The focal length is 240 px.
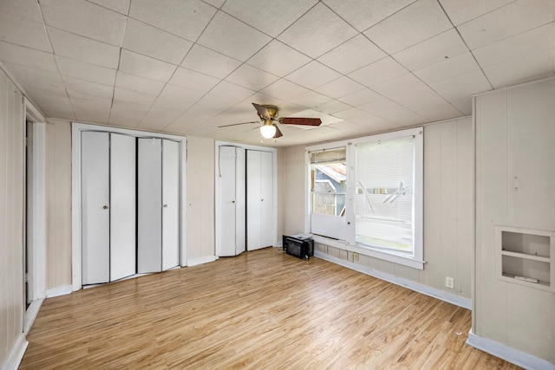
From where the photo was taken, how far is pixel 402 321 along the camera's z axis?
8.59ft

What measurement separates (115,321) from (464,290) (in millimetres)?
4154

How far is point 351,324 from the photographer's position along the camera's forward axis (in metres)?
2.56

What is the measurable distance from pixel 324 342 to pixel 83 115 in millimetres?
3906

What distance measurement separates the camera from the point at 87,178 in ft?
11.2

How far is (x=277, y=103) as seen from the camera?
2494 mm

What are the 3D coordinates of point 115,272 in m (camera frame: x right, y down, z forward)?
(-2.48, 1.34, 3.62)

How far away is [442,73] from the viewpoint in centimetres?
183

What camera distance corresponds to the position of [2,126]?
1728mm

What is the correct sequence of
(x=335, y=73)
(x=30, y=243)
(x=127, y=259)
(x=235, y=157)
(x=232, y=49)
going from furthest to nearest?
(x=235, y=157)
(x=127, y=259)
(x=30, y=243)
(x=335, y=73)
(x=232, y=49)

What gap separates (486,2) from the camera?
1.12m

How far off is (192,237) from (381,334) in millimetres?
3315

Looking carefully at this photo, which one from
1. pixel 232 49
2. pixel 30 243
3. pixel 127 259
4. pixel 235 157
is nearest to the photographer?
pixel 232 49

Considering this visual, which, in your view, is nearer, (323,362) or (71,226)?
(323,362)

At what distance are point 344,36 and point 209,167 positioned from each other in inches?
145

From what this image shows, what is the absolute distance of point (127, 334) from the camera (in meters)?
2.37

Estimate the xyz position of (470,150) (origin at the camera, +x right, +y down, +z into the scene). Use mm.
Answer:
(2405, -432, 2947)

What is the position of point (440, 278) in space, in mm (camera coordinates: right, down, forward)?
(2193, 1263, 3189)

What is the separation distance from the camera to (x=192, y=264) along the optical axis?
4.33 metres

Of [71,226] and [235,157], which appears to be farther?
[235,157]

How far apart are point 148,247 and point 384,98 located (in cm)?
403

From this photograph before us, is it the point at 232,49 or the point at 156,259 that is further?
the point at 156,259

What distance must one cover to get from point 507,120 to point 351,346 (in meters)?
2.49
